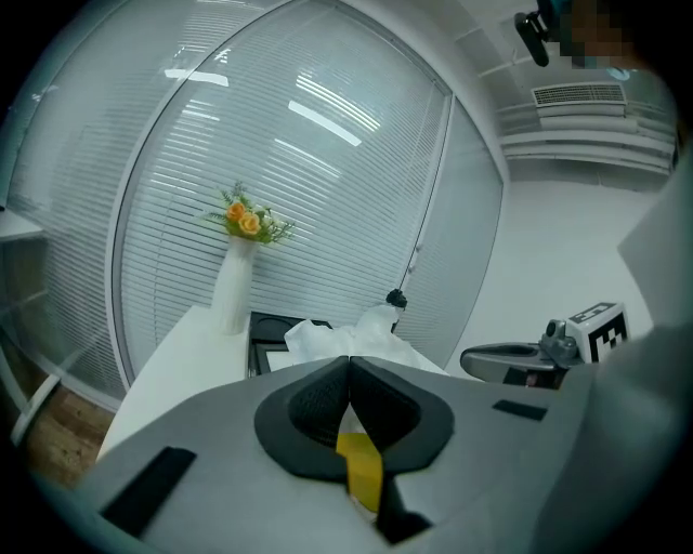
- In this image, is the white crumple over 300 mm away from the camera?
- No
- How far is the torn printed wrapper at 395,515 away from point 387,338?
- I can't spot any torn printed wrapper.
